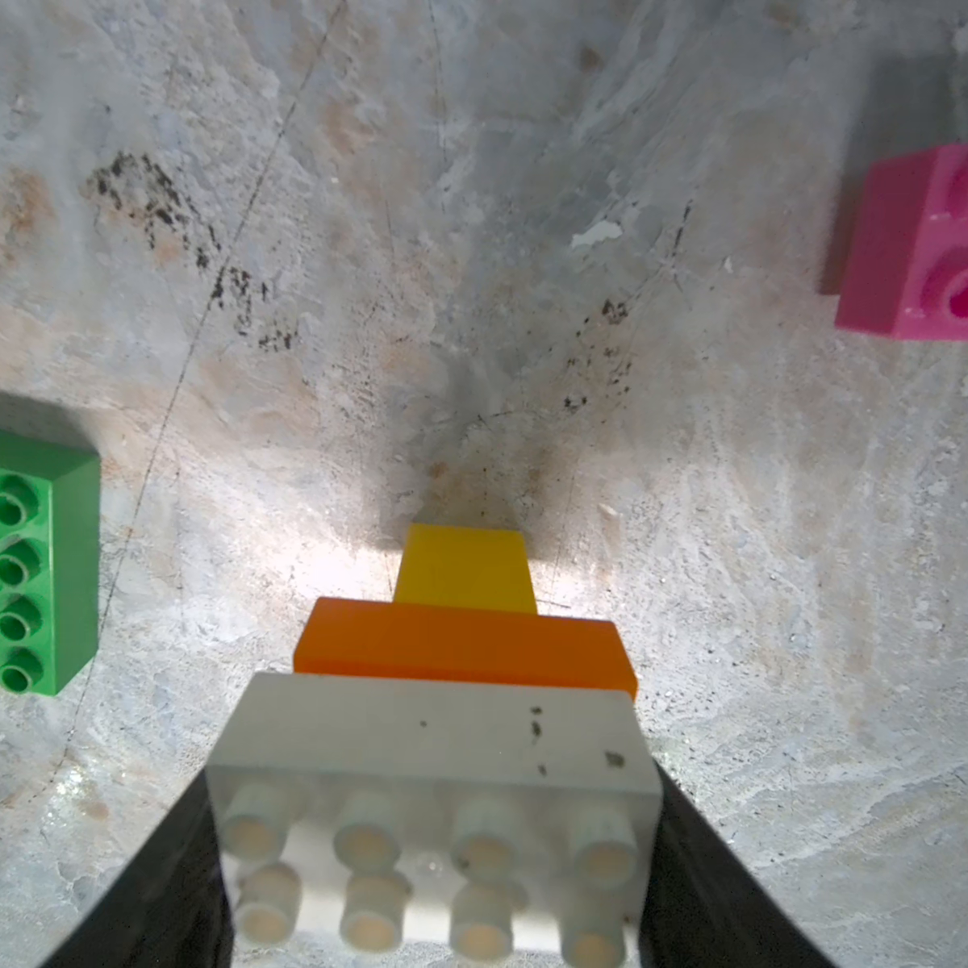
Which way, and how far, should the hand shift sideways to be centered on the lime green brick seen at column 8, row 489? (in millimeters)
104 millimeters to the left
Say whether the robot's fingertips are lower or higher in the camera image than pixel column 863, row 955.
higher
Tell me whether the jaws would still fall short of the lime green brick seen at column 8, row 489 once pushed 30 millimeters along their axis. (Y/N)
Y
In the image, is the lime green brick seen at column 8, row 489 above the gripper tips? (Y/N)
Y
